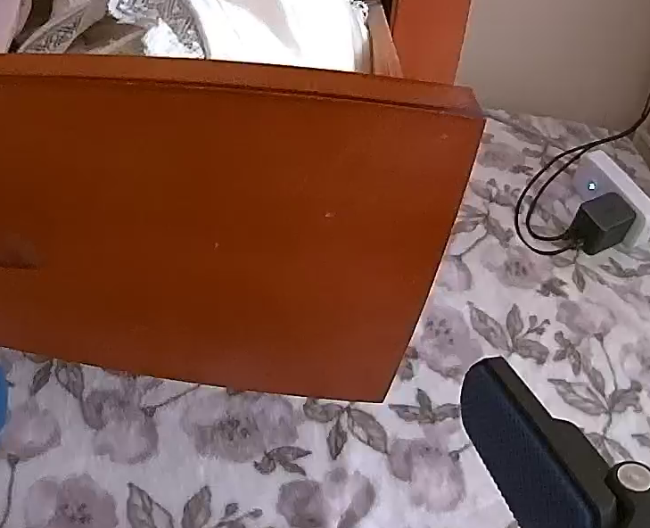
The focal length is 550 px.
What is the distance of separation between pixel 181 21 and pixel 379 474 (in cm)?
29.1

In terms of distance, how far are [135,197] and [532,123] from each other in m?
0.661

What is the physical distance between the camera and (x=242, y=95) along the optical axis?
5.49 inches

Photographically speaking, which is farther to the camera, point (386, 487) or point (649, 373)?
point (649, 373)

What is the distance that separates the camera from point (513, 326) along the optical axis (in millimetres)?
443

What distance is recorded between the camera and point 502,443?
0.096 metres

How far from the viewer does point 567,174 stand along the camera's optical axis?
62.1 centimetres

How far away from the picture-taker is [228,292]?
192mm

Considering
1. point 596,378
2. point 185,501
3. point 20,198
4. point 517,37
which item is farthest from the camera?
point 517,37

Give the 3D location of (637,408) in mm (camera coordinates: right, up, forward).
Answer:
(263, -125, 393)

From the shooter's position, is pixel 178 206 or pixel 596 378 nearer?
pixel 178 206

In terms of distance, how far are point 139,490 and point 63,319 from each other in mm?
156

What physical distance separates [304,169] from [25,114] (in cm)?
8.6

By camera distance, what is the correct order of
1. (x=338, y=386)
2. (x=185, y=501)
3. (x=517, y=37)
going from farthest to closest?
(x=517, y=37) > (x=185, y=501) > (x=338, y=386)

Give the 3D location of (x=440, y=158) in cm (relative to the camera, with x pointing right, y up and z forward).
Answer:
(3.3, 2.9, 15.3)

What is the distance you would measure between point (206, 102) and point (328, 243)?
61mm

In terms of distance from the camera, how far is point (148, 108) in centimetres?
14.1

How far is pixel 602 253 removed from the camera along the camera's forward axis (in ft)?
1.721

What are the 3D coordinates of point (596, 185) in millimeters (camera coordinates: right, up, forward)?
(312, 79, 564)

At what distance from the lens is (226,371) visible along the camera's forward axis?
0.226 metres

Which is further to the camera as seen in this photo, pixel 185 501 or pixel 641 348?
pixel 641 348

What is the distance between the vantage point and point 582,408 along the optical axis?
391 mm

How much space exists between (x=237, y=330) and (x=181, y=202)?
62 millimetres
